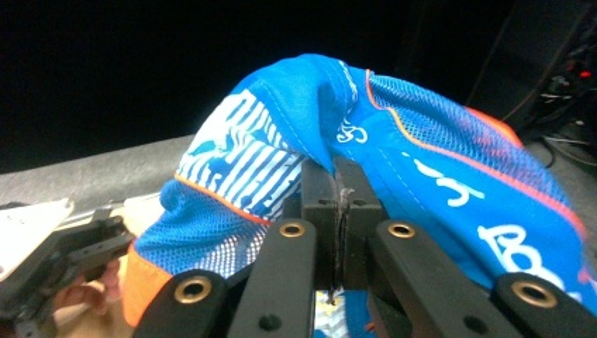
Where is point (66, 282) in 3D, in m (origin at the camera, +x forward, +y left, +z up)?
(0.233, 0.178, -0.087)

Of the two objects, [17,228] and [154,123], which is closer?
[17,228]

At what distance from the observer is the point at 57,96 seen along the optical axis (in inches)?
39.41

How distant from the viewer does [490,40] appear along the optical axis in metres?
1.115

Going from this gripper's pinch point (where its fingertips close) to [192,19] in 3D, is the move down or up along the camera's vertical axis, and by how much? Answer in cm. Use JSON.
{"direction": "up", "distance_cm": 49.2}

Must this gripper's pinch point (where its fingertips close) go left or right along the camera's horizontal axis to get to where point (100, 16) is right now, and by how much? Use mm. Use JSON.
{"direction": "left", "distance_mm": 594}

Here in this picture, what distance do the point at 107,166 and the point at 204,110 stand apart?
502 mm

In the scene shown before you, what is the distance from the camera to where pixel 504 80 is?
1190mm

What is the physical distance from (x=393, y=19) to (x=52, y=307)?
1.374 metres

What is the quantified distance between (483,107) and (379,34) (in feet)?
1.794

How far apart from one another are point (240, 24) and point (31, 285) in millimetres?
1018

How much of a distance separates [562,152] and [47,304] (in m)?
2.030

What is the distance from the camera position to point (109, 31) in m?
0.934

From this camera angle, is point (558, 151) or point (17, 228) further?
point (558, 151)

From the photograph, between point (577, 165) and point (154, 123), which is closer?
point (154, 123)

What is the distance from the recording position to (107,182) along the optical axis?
1.318m

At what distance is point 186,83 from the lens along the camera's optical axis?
112.1cm

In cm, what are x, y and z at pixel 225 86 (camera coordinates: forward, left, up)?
(118.3, 27.8, 31.7)

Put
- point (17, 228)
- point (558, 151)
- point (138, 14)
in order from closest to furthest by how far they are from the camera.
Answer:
1. point (17, 228)
2. point (138, 14)
3. point (558, 151)

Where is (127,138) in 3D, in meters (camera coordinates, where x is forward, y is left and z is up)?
(1.189, 0.665, 0.117)

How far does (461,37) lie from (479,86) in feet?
0.721

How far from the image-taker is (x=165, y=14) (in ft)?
3.131

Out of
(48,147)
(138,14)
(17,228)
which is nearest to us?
(17,228)

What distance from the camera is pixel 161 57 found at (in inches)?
40.61

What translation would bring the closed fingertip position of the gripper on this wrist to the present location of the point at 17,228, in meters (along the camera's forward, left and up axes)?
(0.083, 0.189, -0.032)

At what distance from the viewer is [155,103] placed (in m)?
1.129

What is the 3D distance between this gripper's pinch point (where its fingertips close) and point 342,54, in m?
1.267
